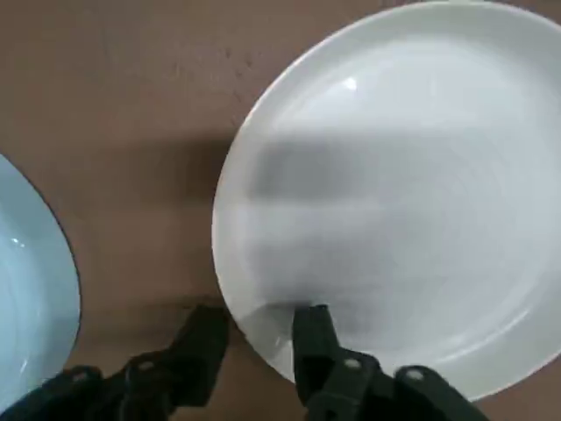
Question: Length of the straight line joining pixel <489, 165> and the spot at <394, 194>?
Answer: around 4.5 cm

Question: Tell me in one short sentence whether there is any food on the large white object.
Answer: No, there is no food on it.

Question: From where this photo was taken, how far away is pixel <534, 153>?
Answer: around 15.3 cm

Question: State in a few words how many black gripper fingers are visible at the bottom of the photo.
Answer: Two gripper fingers

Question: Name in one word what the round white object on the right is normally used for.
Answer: Eating

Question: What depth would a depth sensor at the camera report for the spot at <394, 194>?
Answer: around 15.6 cm

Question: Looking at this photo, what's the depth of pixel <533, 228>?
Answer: around 16.2 cm

